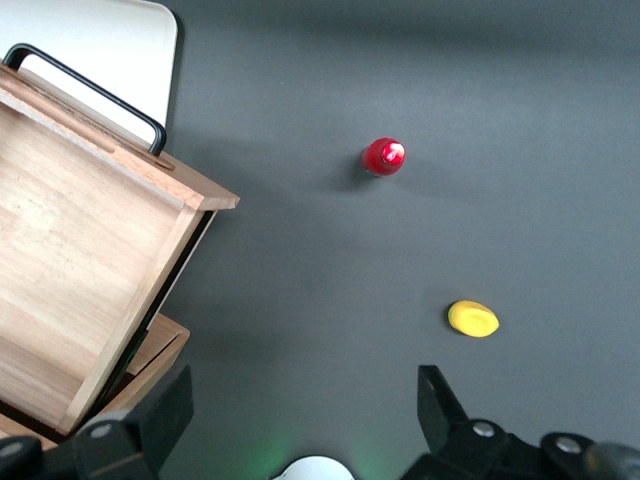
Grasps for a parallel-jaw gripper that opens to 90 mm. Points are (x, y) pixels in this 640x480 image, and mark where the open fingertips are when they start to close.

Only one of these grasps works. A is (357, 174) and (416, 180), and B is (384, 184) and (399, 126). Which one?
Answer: B

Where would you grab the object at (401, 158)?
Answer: [[379, 136], [396, 179]]

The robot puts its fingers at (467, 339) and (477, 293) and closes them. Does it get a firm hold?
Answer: Yes

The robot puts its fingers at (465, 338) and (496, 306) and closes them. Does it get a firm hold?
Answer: Yes

